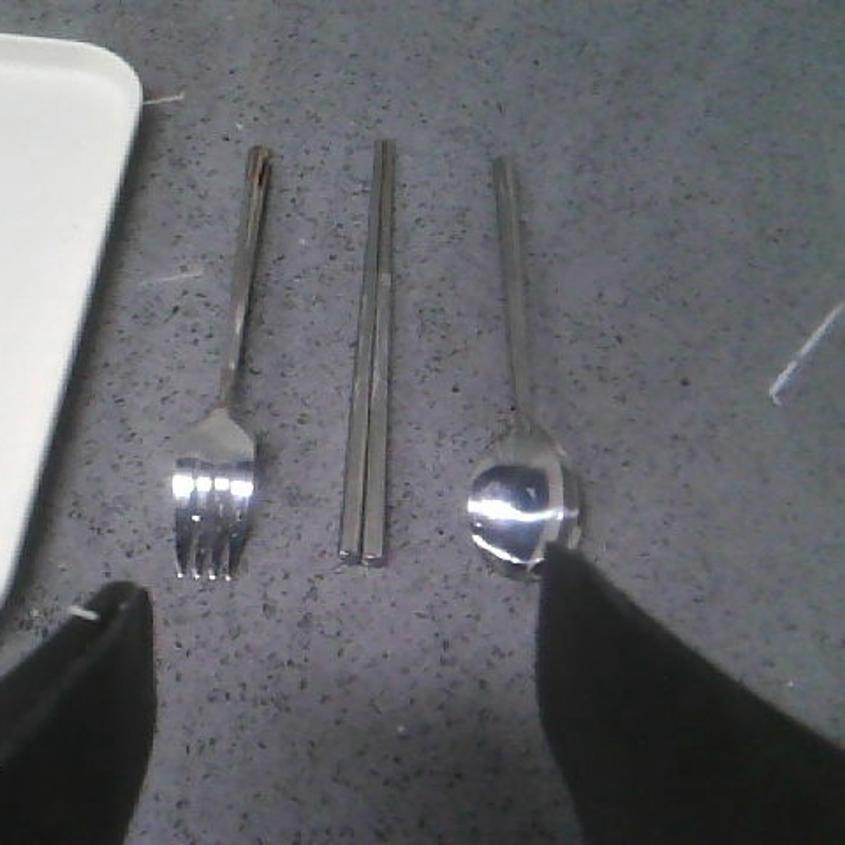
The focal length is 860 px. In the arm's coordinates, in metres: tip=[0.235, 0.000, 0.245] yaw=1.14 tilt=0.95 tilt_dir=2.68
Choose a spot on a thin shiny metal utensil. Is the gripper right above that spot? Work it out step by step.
Thin shiny metal utensil: at (525, 502)
Spot straight below the gripper: (339, 813)
Offset right in the image ~ 0.059 m
Offset up in the image ~ 0.087 m
Image right, in the arm's axes = (cos(yaw), sin(yaw)) = (cos(1.14), sin(1.14)) = (0.418, 0.909)
Image up, in the arm's axes = (-sin(yaw), cos(yaw)) = (-0.909, 0.418)
Move = offset right * image right + offset up * image up = 0.059 * (0.418, 0.909) + 0.087 * (-0.909, 0.418) = (-0.054, 0.090) m
New position = tip + move = (0.235, 0.000) + (-0.054, 0.090) = (0.181, 0.090) m
Distance to move = sqrt((-0.054)**2 + 0.090**2) = 0.105 m
Lined up (within 0.02 m)? 0.105 >= 0.02, so no
